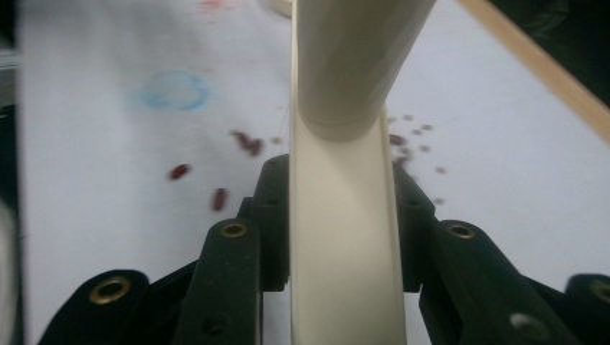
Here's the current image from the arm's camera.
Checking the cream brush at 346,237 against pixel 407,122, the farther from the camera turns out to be pixel 407,122.
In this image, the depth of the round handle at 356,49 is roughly 0.065 m.
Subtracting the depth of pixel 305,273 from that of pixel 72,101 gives 0.161 m.
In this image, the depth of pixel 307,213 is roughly 0.079 m.
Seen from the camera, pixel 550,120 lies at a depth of 0.336 m.
